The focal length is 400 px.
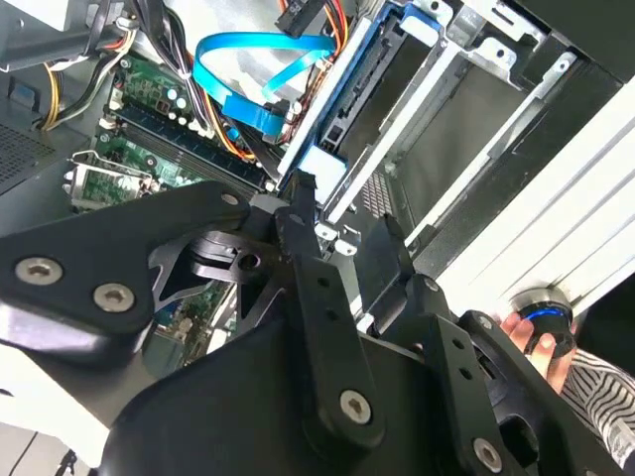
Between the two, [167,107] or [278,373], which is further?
[167,107]

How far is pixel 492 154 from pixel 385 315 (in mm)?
107

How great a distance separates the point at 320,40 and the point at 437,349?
0.626 ft

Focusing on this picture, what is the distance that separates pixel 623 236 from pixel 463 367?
0.42 metres

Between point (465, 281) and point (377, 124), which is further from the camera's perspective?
point (465, 281)

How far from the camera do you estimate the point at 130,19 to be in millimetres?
273

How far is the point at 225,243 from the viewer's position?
105mm

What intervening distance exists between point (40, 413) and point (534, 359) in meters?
0.45

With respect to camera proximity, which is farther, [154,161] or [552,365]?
[552,365]

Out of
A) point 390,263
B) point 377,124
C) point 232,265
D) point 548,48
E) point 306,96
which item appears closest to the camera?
point 232,265

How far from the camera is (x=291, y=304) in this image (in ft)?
0.28

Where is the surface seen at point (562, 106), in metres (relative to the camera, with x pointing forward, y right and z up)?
(0.167, 0.105, 0.055)

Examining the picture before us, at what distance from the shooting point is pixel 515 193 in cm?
18.9

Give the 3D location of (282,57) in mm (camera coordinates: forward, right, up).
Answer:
(324, -27, 148)

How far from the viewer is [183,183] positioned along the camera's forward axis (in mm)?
371

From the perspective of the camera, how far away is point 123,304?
6.5 centimetres

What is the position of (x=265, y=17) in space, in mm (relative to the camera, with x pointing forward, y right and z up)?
(309, -40, 173)

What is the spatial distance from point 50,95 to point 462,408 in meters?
0.41

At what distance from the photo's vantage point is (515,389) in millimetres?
97

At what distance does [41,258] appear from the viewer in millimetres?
66

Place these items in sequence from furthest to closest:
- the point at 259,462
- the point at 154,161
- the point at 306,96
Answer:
the point at 154,161, the point at 306,96, the point at 259,462

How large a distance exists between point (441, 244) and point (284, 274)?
0.440 ft

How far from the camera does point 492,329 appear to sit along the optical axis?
0.372 feet
